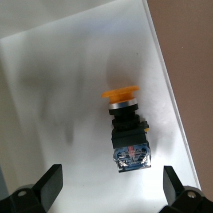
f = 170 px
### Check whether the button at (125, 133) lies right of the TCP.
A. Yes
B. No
A.

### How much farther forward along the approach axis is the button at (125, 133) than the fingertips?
0.5 cm

